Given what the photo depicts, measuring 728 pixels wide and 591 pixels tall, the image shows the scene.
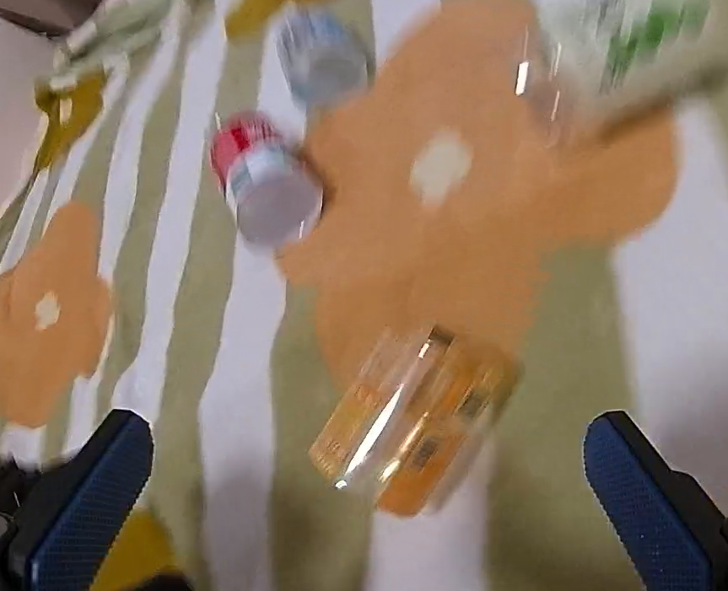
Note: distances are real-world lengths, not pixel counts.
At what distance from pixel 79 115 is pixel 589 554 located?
0.784 meters

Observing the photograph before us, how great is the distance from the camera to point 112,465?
90mm

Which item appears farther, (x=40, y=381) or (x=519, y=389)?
(x=40, y=381)

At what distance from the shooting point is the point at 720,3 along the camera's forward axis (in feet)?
0.575

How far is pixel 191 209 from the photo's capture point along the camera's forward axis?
0.439 meters

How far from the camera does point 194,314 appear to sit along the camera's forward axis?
0.384 metres

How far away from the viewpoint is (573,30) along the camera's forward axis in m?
0.172

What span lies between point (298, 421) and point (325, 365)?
3.6 centimetres

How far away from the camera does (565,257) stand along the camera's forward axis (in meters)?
0.213

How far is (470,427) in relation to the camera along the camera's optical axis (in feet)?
0.715

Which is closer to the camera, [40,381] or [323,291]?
[323,291]

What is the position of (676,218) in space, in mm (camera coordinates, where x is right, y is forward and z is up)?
(125, 181, 29)

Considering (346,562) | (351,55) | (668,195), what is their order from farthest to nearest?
(351,55) → (346,562) → (668,195)

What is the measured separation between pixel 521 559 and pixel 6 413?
0.552 metres

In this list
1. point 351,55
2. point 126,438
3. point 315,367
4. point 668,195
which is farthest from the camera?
point 351,55

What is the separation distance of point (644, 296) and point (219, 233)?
1.033ft

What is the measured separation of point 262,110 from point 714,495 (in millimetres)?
413

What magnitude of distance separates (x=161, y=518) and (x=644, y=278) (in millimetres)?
341

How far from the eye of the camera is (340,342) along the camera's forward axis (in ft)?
0.932

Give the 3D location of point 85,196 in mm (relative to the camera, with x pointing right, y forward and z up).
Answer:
(-335, 555, 115)

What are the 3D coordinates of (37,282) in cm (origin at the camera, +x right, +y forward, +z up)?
(-39.1, 53.7, 1.1)

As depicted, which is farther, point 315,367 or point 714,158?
point 315,367

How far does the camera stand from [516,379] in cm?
21.3
